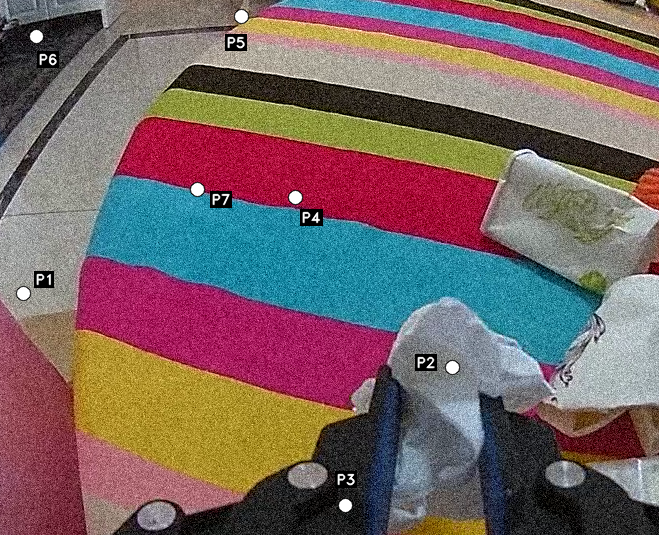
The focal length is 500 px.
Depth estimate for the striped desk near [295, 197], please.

28 cm

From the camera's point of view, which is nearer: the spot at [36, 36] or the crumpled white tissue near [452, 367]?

the crumpled white tissue near [452, 367]

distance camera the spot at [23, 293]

124 cm

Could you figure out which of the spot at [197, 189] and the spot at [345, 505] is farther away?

the spot at [197, 189]

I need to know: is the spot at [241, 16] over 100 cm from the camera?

yes

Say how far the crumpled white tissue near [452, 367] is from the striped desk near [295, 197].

19 cm

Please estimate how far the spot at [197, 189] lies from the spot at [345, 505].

24 cm

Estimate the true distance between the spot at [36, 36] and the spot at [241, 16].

139 cm

